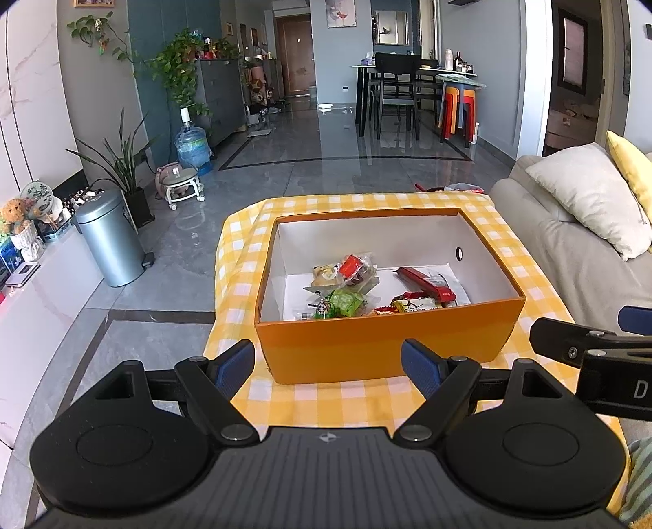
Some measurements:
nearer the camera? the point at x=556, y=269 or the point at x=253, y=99 the point at x=556, y=269
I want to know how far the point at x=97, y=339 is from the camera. about 3.0 ft
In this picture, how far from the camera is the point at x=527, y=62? about 4.8 ft
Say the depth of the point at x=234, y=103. about 9.6 ft
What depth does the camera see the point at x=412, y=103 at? about 8.2 ft
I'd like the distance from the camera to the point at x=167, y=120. about 6.9 ft
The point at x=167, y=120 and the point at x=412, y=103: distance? about 7.3 ft
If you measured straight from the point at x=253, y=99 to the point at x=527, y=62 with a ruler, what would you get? about 13.5 ft
